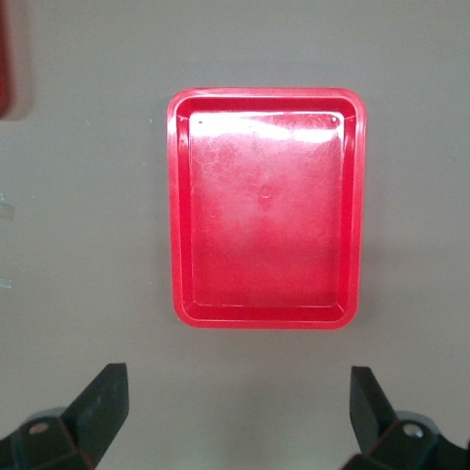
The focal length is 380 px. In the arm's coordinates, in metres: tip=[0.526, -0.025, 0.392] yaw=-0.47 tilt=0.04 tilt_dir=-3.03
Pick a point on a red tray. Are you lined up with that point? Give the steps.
Red tray: at (266, 162)
Spot straight below the gripper: (266, 240)
Gap right in the image ~ 0.003 m
Gap up in the image ~ 0.114 m
Image right, in the arm's axes = (cos(yaw), sin(yaw)) = (cos(-0.47), sin(-0.47)) = (0.892, -0.453)
Image up, in the arm's axes = (-sin(yaw), cos(yaw)) = (0.453, 0.892)
Move = gap right * image right + gap up * image up = 0.003 * (0.892, -0.453) + 0.114 * (0.453, 0.892) = (0.054, 0.100) m
New position = tip + move = (0.526, -0.025) + (0.054, 0.100) = (0.580, 0.075) m
Length of the move = sqrt(0.054**2 + 0.100**2) = 0.114 m
Lined up (within 0.02 m)? 0.114 >= 0.02, so no
